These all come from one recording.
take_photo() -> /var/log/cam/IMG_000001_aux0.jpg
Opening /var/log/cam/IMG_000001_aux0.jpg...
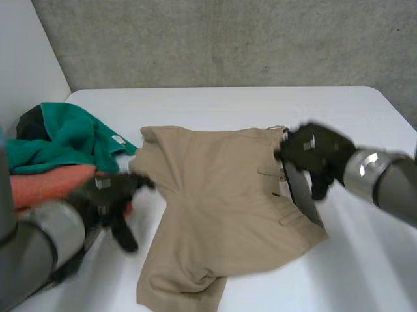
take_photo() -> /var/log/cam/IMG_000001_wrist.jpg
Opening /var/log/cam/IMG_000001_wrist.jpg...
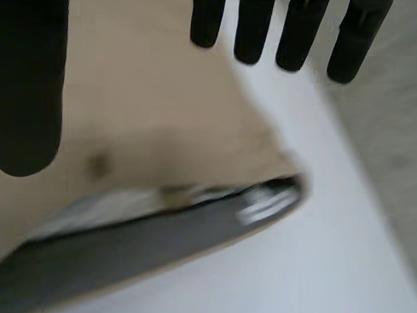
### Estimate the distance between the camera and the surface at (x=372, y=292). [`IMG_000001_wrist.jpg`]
Approximately 0.48 metres.

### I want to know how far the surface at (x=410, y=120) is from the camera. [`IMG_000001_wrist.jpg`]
Close to 0.61 metres.

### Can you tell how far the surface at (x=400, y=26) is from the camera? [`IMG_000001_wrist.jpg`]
Close to 0.61 metres.

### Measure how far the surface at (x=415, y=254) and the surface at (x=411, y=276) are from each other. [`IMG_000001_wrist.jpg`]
Close to 0.05 metres.

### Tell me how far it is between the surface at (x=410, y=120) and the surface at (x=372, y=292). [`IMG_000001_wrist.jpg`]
Roughly 0.32 metres.

